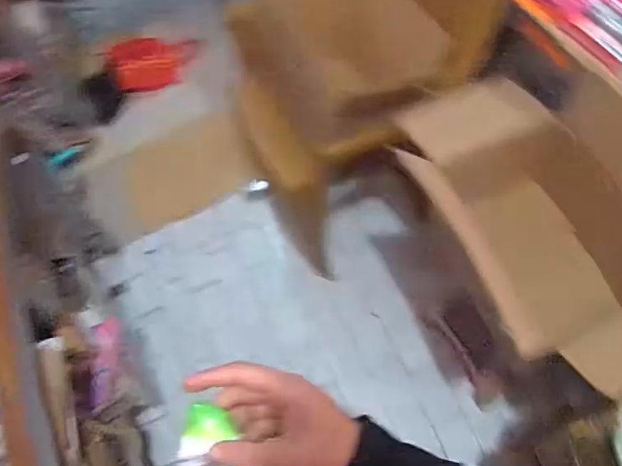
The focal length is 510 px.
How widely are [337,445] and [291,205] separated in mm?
1000

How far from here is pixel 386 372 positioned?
4.390 feet

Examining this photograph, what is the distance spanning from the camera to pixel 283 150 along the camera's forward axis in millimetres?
1196

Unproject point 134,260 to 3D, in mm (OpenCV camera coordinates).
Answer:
(-580, 82, 1611)

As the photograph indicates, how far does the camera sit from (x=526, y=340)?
628 mm

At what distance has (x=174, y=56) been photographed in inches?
78.57

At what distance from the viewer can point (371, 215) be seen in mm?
1501

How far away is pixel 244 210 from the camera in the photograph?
5.360 feet

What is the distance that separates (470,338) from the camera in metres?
1.265

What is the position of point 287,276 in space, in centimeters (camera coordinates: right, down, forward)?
(-6.9, 13.1, 152.5)

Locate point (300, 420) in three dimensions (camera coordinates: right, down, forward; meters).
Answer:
(-0.006, 0.124, 0.321)

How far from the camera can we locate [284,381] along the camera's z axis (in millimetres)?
339

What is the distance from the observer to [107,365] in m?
1.089
